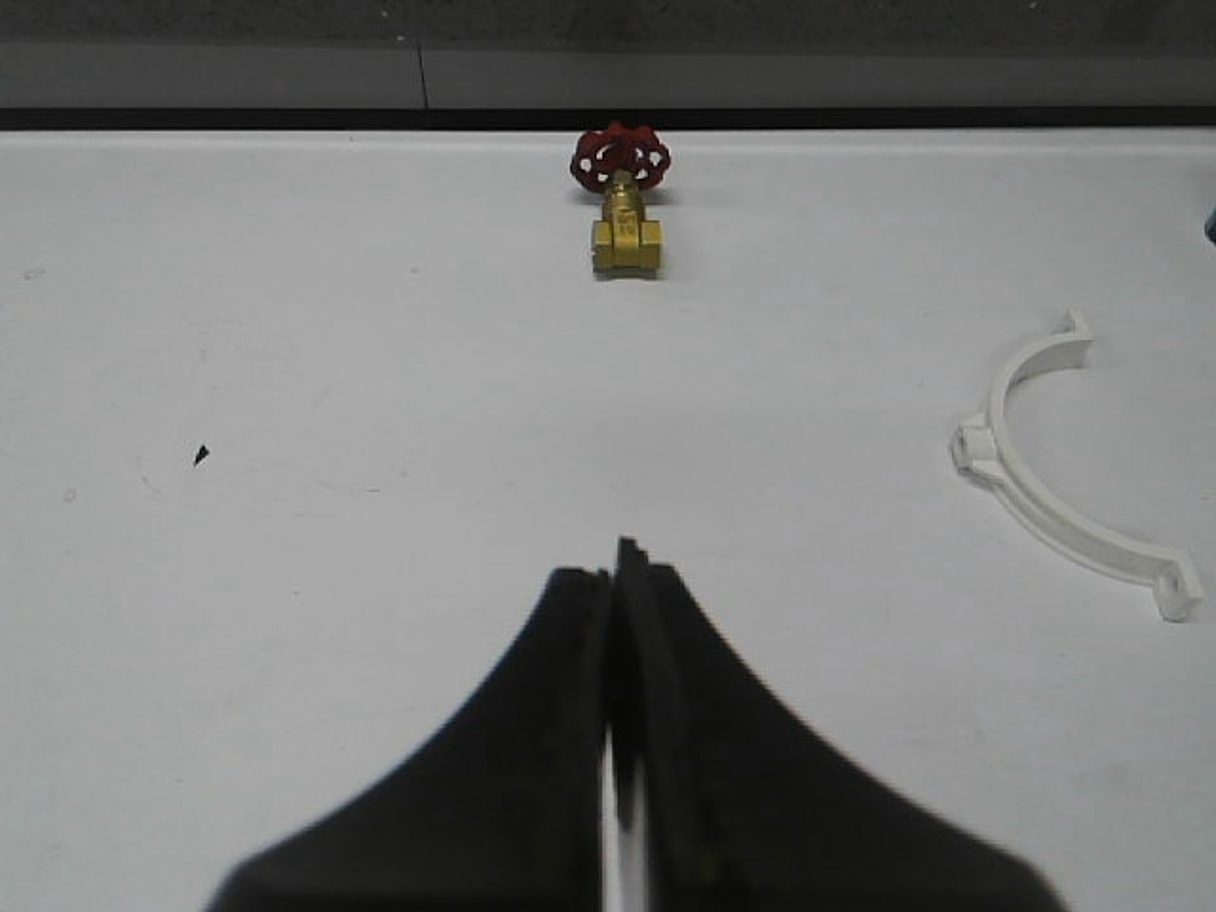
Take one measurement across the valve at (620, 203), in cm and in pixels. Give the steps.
Actual size ≈ 7.5 cm
Edge pixels: (620, 124), (620, 270)
Apparent size = 270 - 124 = 146 px
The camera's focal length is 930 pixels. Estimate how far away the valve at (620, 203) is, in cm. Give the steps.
Distance from the camera = focal length * actual size / apparent size = 930 * 7.5 / 146 = 47.8 cm
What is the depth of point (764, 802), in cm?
6.7
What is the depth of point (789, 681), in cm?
33.8
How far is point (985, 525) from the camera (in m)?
0.381
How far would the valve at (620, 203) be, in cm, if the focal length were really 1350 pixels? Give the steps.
Distance from the camera = focal length * actual size / apparent size = 1350 * 7.5 / 146 = 69.3 cm
